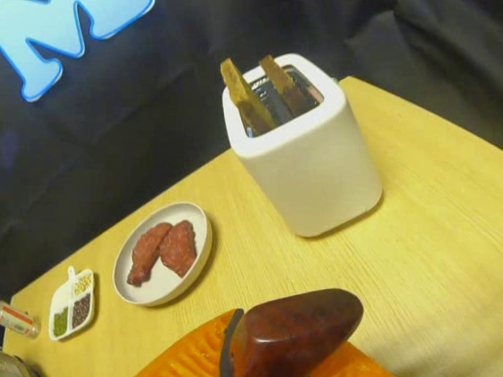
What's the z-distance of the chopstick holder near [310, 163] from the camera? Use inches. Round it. 12 inches
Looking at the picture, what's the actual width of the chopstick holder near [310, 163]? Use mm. 118 millimetres
